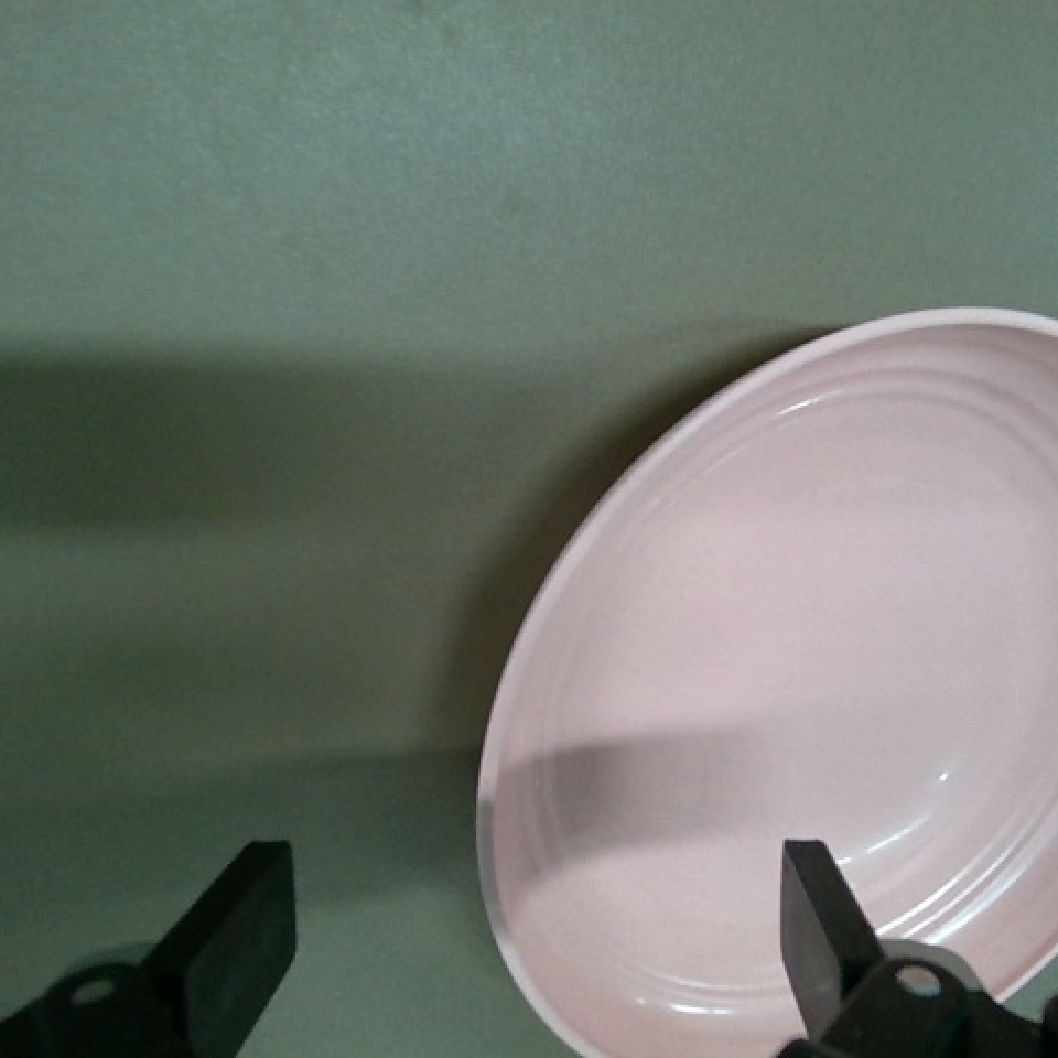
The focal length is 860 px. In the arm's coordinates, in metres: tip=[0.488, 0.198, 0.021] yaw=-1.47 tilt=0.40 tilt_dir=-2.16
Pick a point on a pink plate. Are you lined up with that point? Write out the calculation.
Pink plate: at (898, 607)
Spot straight below the gripper: (526, 829)
Gap right in the image ≈ 0.098 m
Gap up in the image ≈ 0.027 m
Image right, in the arm's axes = (cos(yaw), sin(yaw)) = (cos(-1.47), sin(-1.47)) = (0.101, -0.995)
Image up, in the arm's axes = (-sin(yaw), cos(yaw)) = (0.995, 0.101)
Move = gap right · image right + gap up · image up = 0.098 · (0.101, -0.995) + 0.027 · (0.995, 0.101) = (0.037, -0.095) m
New position = tip + move = (0.488, 0.198) + (0.037, -0.095) = (0.525, 0.103) m
Length of the move = √(0.037² + (-0.095)²) = 0.102 m
Lined up (within 0.02 m)? 0.102 ≥ 0.02, so no
